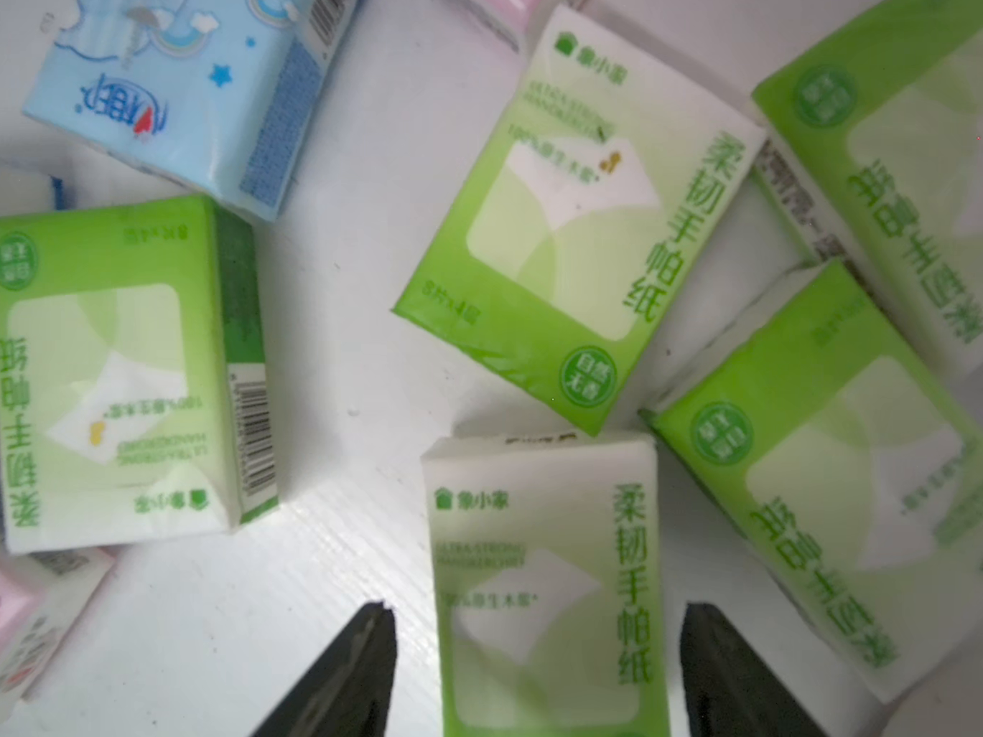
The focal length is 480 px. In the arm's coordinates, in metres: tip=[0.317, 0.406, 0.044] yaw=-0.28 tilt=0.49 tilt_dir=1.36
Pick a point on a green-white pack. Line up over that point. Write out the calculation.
Green-white pack: at (548, 524)
Going straight down, the gripper lands at: (529, 630)
Gap right in the picture ~ 0.003 m
Gap up in the picture ~ 0.021 m
Picture right, in the arm's axes = (cos(yaw), sin(yaw)) = (cos(-0.28), sin(-0.28)) = (0.961, -0.276)
Picture up, in the arm's axes = (-sin(yaw), cos(yaw)) = (0.276, 0.961)
Move = gap right * picture right + gap up * picture up = 0.003 * (0.961, -0.276) + 0.021 * (0.276, 0.961) = (0.009, 0.019) m
Target = tip + move = (0.317, 0.406) + (0.009, 0.019) = (0.326, 0.425) m
Distance to move = sqrt(0.009**2 + 0.019**2) = 0.021 m
Lined up to begin with (within 0.02 m)? 0.021 >= 0.02, so no
